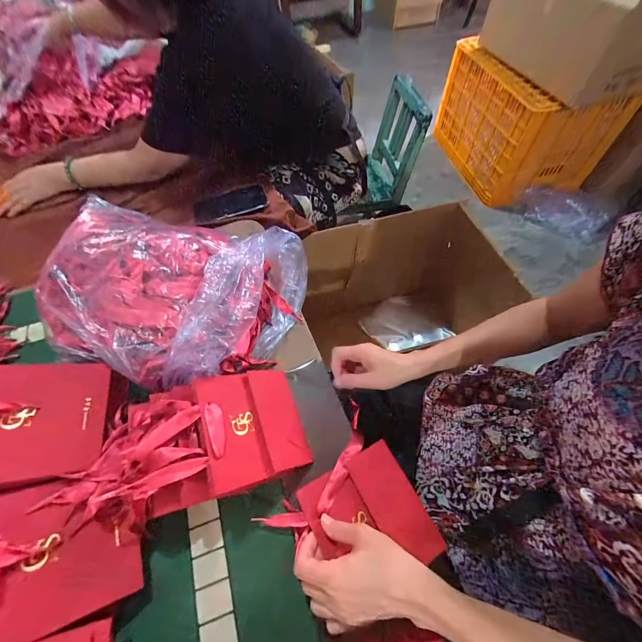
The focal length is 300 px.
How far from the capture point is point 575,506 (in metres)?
0.287

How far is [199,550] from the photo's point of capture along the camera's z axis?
1.201 feet

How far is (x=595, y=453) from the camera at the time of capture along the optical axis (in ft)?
0.845

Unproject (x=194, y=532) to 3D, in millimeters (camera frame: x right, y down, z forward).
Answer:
(-158, 263, 374)

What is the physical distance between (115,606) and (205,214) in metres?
0.681

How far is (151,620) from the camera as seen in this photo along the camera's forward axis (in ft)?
1.061

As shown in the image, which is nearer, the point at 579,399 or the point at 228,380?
the point at 579,399

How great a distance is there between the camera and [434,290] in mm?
997

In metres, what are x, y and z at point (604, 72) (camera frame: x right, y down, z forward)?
(0.855, -0.750, 0.907)

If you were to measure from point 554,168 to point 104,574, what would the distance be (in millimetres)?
1663

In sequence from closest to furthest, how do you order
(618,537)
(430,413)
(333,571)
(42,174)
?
(618,537) < (333,571) < (430,413) < (42,174)

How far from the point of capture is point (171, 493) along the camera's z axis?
33.8 cm

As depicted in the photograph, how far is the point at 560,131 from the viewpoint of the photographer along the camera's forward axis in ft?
3.482

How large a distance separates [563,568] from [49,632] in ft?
1.713

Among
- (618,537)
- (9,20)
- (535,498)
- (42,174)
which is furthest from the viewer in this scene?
(9,20)

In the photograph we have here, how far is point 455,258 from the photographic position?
900mm

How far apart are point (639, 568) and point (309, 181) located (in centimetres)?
85.1

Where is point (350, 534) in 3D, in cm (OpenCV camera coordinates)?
(3.2, 23.2, 32.7)

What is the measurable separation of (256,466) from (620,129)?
5.078ft

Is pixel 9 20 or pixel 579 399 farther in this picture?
pixel 9 20

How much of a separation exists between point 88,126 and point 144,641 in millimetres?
1155

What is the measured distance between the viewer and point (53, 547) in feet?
1.059

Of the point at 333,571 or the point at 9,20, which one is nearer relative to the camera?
the point at 333,571
